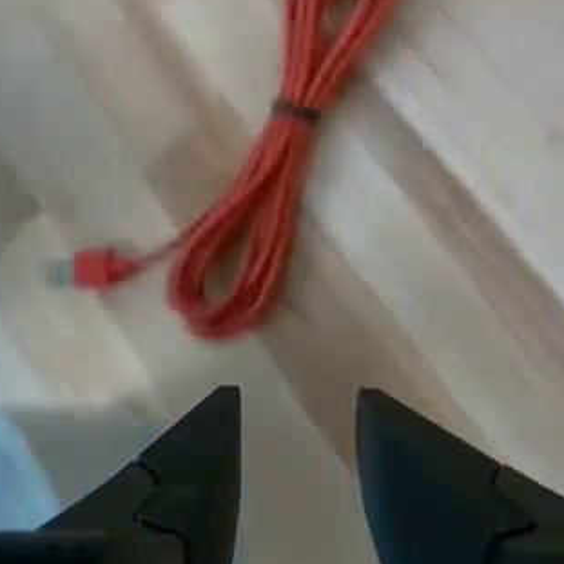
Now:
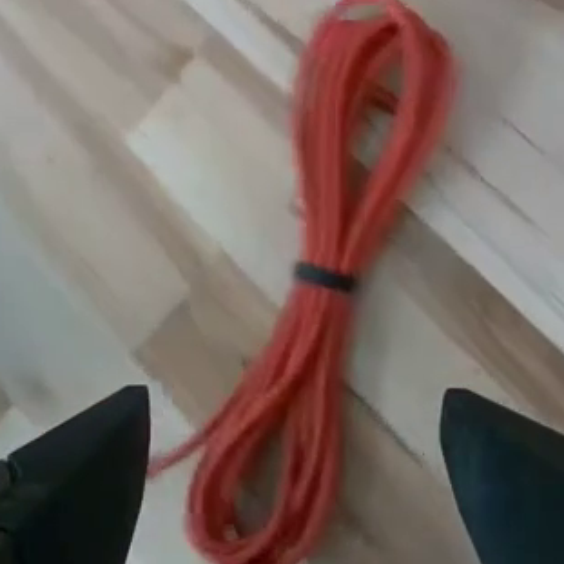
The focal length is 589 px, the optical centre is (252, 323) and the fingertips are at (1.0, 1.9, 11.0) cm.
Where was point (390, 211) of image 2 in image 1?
[347, 64]
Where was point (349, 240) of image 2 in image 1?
[313, 83]
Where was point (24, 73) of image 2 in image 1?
out of view
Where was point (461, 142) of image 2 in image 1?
[407, 26]
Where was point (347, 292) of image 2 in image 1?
[308, 123]
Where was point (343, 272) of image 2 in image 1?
[306, 106]
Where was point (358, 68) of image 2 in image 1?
out of view
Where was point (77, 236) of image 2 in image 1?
[110, 77]
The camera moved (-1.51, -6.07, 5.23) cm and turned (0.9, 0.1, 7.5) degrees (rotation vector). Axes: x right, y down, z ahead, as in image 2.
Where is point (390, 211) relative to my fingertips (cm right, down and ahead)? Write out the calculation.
In image 1: (347, 64)
Lens distortion: small
With the camera's turn undone = (347, 64) rotated by (-0.9, -0.1, -7.5) degrees = (312, 65)
Disparity in y = 65 − 211 = -146 px
Pixels from centre = 65 − 323 = -258 px
Depth = (focal length × move down − pixels from centre × move ahead) / disparity = (589 × (-6.07) − (-258) × 5.23) / (-146) = (-3575.23 − (-1349.34)) / (-146) = -2225.89 / (-146) = 15.2 cm
Right of the camera = (x − centre x) × depth / focal length = (390 − 252) × 15.2 / 589 = 3.6 cm
Down from the camera = (y − centre y) × depth / focal length = (211 − 323) × 15.2 / 589 = -2.9 cm
Offset = (right, down, depth) − fingertips = (3.6, -2.9, 15.2) − (1.0, 1.9, 11.0) = (2.6, -4.8, 4.2) cm
If I closed now, would that point be between the fingertips? no
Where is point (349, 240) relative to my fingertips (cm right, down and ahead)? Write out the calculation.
In image 1: (313, 83)
Lens distortion: small
With the camera's turn undone = (313, 83) rotated by (-0.9, -0.1, -7.5) degrees = (281, 88)
Disparity in y = 88 − 240 = -152 px
Pixels from centre = 88 − 323 = -235 px
Depth = (focal length × move down − pixels from centre × move ahead) / disparity = (589 × (-6.07) − (-235) × 5.23) / (-152) = (-3575.23 − (-1229.05)) / (-152) = -2346.18 / (-152) = 15.4 cm
Right of the camera = (x − centre x) × depth / focal length = (349 − 252) × 15.4 / 589 = 2.5 cm
Down from the camera = (y − centre y) × depth / focal length = (240 − 323) × 15.4 / 589 = -2.2 cm
Offset = (right, down, depth) − fingertips = (2.5, -2.2, 15.4) − (1.0, 1.9, 11.0) = (1.5, -4.1, 4.4) cm
If I closed now, would that point be between the fingertips? no
